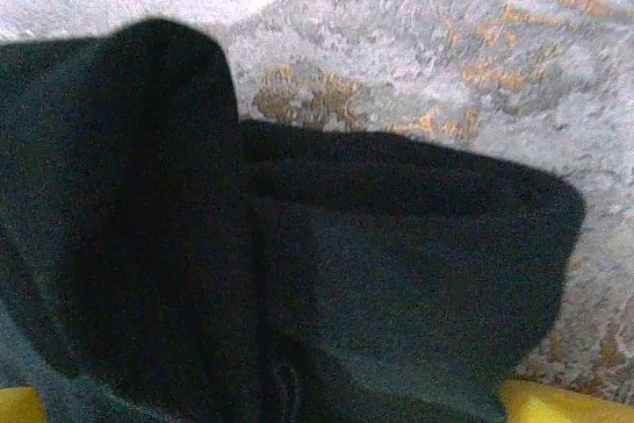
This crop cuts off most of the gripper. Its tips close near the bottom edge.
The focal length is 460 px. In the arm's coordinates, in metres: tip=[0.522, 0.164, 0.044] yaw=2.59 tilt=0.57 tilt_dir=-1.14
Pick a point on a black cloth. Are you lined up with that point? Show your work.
Black cloth: pixel (258, 316)
Going straight down, the gripper lands at: (269, 407)
Error right in the picture: about 0.002 m
Error up in the picture: about 0.021 m
Picture right, in the arm's axes = (cos(yaw), sin(yaw)) = (cos(2.59), sin(2.59)) = (-0.852, 0.524)
Picture up, in the arm's axes = (-sin(yaw), cos(yaw)) = (-0.524, -0.852)
Move = error right * picture right + error up * picture up = 0.002 * (-0.852, 0.524) + 0.021 * (-0.524, -0.852) = (-0.013, -0.017) m
New position = tip + move = (0.522, 0.164) + (-0.013, -0.017) = (0.509, 0.147) m
Length of the move = sqrt((-0.013)^2 + (-0.017)^2) = 0.021 m
Lined up (within 0.02 m)? 0.021 >= 0.02, so no
